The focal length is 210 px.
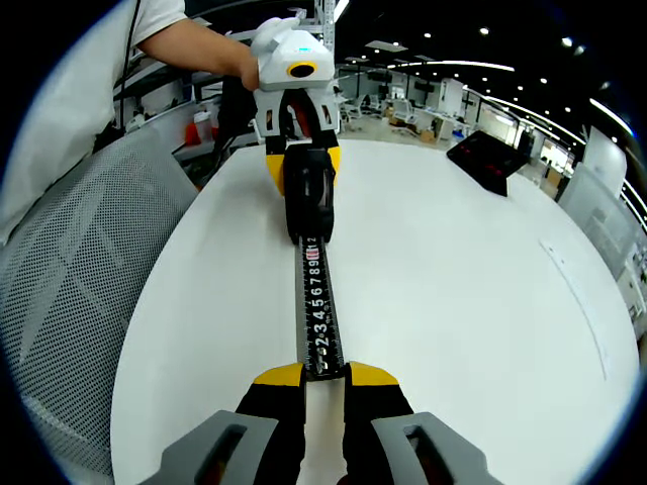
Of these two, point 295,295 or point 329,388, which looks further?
point 295,295

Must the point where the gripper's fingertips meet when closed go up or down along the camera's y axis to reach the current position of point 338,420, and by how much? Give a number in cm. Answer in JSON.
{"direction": "down", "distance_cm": 3.6}

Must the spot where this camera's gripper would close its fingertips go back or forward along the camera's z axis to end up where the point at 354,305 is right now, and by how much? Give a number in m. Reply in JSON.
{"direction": "forward", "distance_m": 0.038}

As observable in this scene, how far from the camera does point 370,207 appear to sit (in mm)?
265

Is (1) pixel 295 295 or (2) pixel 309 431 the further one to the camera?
(1) pixel 295 295

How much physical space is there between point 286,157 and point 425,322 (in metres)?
0.194

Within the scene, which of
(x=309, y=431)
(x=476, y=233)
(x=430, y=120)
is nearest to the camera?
(x=309, y=431)

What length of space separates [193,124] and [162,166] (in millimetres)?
1008

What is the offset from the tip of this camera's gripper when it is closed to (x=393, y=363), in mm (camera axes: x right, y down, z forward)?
(42, 11, 4)

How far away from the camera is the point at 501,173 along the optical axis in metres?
0.324

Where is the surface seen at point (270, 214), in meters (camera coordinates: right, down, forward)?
(-0.069, -0.053, 0.254)

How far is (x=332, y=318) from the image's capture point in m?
0.139

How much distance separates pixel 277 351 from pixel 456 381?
0.132m

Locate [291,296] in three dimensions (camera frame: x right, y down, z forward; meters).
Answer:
(-0.028, 0.032, 0.170)

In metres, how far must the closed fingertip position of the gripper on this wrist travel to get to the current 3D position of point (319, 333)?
0.016

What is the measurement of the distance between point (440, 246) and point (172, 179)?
396 millimetres

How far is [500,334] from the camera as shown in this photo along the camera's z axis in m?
0.135

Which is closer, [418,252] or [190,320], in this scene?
[190,320]

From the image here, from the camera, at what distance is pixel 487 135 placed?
380 mm

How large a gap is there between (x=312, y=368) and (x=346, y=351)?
32 mm

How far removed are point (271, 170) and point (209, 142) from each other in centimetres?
101.6

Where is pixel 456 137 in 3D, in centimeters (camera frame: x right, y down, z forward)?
(266.2, -245.5, 330.2)

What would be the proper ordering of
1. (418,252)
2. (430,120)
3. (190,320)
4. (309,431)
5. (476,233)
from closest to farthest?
1. (309,431)
2. (190,320)
3. (418,252)
4. (476,233)
5. (430,120)

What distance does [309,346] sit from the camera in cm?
12.4

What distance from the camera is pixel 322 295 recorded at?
15.2 cm

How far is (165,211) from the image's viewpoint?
24.8 cm

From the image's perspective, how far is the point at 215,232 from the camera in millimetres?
229
